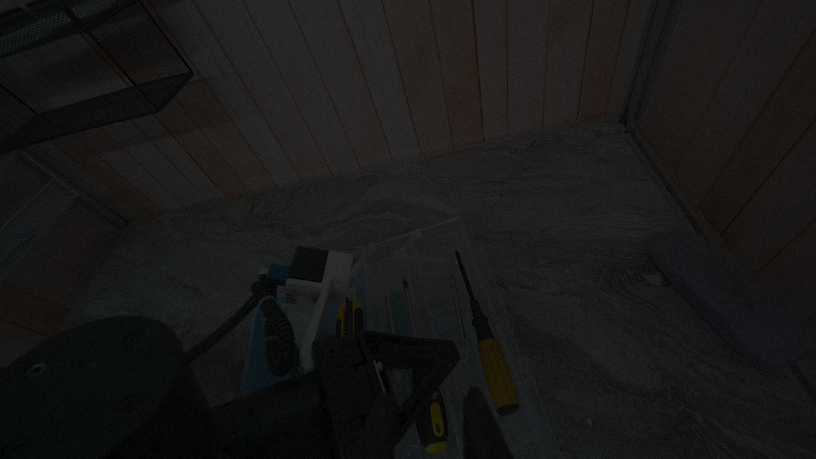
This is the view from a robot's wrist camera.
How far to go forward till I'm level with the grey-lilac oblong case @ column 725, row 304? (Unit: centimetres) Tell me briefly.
Looks like 20.3 cm.
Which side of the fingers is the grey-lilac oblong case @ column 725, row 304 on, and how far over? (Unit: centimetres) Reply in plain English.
Roughly 33.0 cm to the right for the grey-lilac oblong case @ column 725, row 304.
